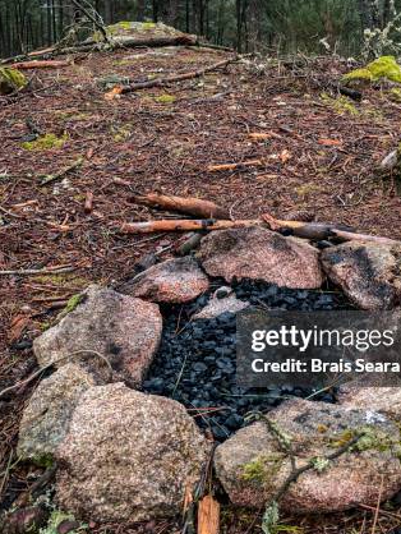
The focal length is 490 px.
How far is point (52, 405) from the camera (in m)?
1.58
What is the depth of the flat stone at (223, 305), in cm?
213.9
